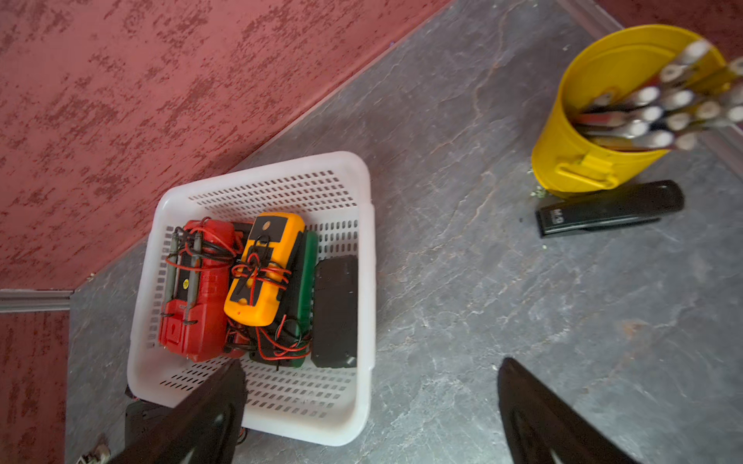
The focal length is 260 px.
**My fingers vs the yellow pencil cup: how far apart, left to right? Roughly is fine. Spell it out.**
eighteen centimetres right

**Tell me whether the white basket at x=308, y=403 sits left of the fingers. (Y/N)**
Y

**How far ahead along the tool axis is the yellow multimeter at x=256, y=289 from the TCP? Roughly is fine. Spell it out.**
nineteen centimetres

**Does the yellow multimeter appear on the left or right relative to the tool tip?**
left

